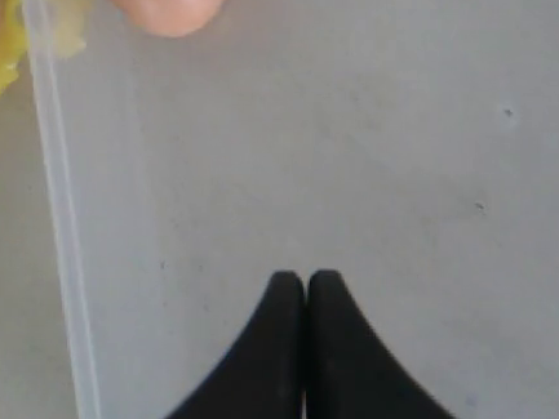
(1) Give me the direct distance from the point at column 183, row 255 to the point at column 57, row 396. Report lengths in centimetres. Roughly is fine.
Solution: approx. 7 centimetres
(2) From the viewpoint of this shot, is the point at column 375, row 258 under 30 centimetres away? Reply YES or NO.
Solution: YES
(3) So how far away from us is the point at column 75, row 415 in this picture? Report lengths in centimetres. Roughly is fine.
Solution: approx. 24 centimetres
